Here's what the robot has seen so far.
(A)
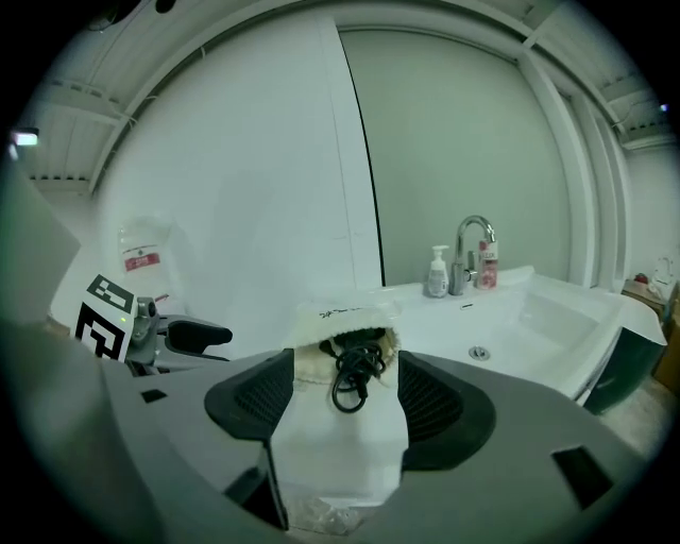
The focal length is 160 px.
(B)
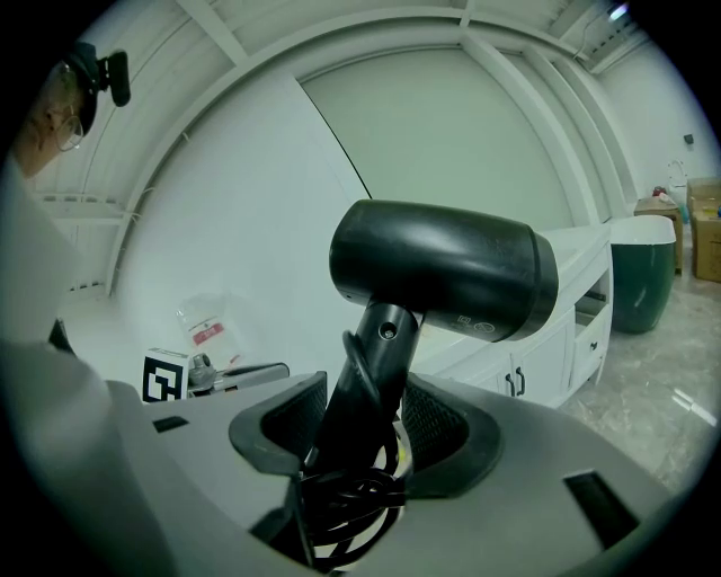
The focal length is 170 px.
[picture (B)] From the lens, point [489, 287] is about 72 mm away.
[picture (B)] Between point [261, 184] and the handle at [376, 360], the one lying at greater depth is point [261, 184].
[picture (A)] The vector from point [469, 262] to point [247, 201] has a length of 852 mm.
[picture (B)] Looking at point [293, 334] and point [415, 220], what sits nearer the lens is point [415, 220].
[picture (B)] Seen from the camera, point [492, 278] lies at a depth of 70 mm.
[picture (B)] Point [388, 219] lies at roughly 89 mm from the camera.
